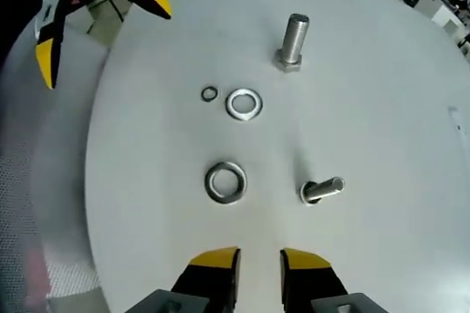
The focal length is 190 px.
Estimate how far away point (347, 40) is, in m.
0.221
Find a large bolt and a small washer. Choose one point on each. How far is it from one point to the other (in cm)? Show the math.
Large bolt: at (287, 57), depth ≈ 17.8 cm
Small washer: at (241, 92), depth ≈ 18.2 cm
Gap in the image plane ≈ 6.3 cm
Depth gap = 18.2 − 17.8 = 0.4 cm
Straight-line distance = √(gap in the image plane² + depth gap²) = √(6.3² + 0.4²) = 6.3 cm
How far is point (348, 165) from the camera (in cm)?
17.0
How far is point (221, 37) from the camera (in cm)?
20.5
